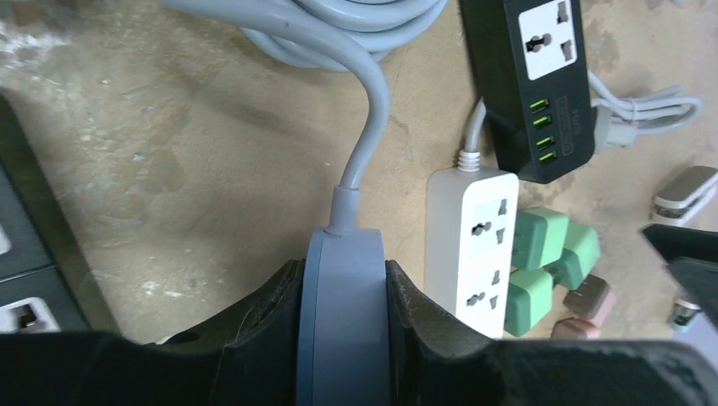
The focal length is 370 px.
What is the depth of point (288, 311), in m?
0.101
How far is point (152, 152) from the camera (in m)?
0.144
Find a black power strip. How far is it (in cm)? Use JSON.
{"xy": [524, 33], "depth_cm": 18.2}
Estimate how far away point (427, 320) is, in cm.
8.4
